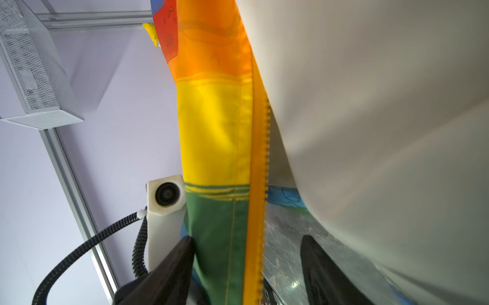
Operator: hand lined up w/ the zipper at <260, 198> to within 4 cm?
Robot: yes
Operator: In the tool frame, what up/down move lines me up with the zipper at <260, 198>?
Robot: up by 2.4 cm
